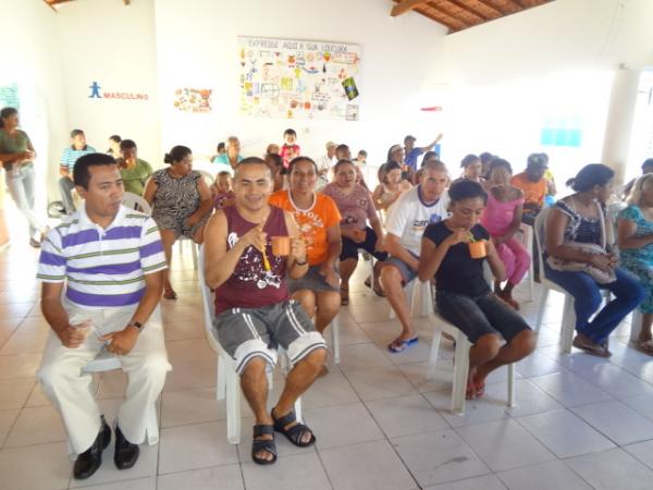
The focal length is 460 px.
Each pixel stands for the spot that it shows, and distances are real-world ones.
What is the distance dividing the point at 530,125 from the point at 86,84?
7423 mm

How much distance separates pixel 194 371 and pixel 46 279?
3.22 ft

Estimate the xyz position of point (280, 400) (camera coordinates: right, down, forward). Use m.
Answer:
(-0.20, 0.66, 1.95)

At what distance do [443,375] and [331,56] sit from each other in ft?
22.0

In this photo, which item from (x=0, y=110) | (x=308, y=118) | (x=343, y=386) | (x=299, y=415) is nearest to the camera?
(x=299, y=415)

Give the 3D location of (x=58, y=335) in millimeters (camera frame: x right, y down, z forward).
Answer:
(-1003, 340, 1714)

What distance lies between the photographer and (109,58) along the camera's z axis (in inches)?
301

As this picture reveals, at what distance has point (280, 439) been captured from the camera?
1.93 m

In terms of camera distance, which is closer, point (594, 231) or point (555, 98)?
point (594, 231)

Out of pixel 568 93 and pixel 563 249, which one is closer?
pixel 563 249

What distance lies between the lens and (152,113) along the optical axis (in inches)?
316

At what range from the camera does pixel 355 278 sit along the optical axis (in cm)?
421

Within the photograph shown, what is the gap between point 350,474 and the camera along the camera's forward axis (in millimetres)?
1741

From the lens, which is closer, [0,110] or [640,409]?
[640,409]

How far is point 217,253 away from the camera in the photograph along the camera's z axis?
189 centimetres

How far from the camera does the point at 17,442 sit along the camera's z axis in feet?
6.10

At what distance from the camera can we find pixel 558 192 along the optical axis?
7363mm

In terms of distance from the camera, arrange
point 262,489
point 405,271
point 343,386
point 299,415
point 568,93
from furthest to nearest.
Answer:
point 568,93, point 405,271, point 343,386, point 299,415, point 262,489

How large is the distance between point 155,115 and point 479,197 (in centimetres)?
727

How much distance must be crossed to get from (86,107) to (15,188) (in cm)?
343

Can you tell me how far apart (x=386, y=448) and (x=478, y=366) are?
0.63m

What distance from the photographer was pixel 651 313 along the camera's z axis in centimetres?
280

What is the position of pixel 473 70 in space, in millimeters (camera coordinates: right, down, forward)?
(2560, -3032, 7961)
